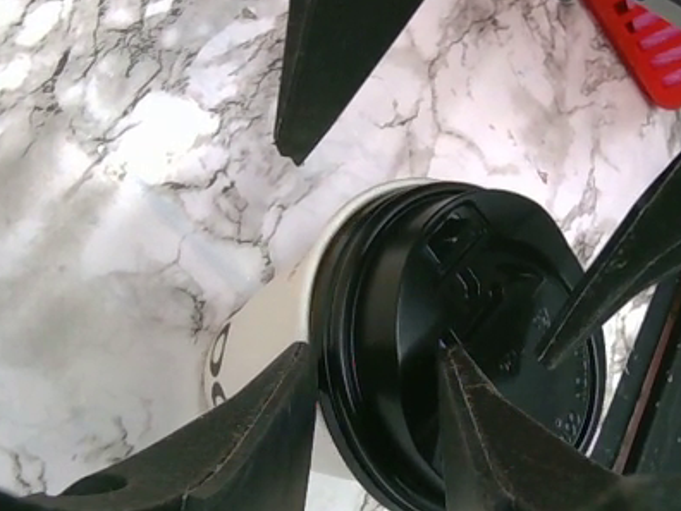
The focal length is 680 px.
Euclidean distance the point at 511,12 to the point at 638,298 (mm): 190
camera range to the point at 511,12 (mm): 404
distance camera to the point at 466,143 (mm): 356
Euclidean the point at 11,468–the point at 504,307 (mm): 162
